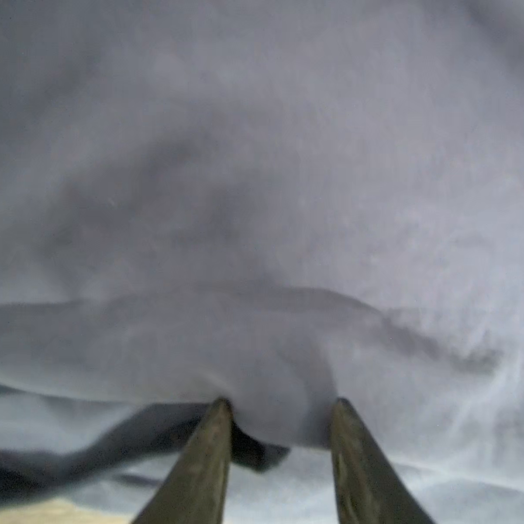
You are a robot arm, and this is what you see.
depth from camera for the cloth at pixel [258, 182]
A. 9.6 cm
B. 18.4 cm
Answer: A
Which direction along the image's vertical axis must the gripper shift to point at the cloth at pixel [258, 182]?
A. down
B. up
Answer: B
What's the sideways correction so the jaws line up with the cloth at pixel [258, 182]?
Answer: Left: 0.4 cm
